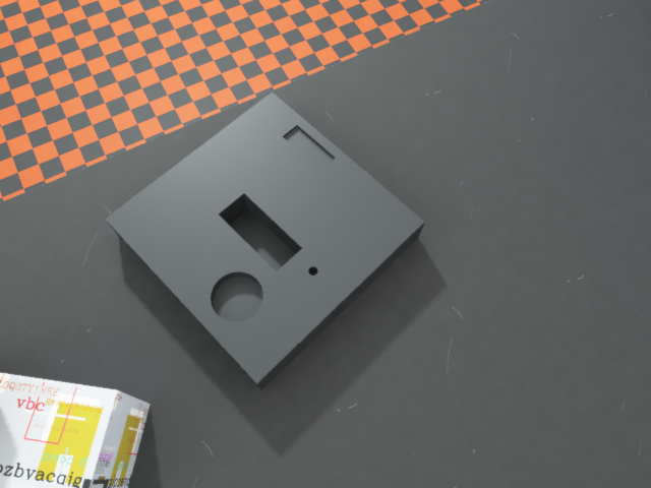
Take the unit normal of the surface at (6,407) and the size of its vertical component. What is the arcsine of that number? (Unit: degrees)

90 deg

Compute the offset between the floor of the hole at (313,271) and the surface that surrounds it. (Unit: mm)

15 mm

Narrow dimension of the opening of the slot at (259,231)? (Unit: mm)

31 mm

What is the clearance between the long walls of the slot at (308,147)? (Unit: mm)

20 mm

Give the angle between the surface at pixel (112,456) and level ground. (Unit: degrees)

90 deg

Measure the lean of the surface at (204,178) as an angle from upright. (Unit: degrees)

90 deg

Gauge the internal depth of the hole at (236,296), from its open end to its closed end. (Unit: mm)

12 mm

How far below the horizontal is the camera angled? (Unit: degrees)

67 deg

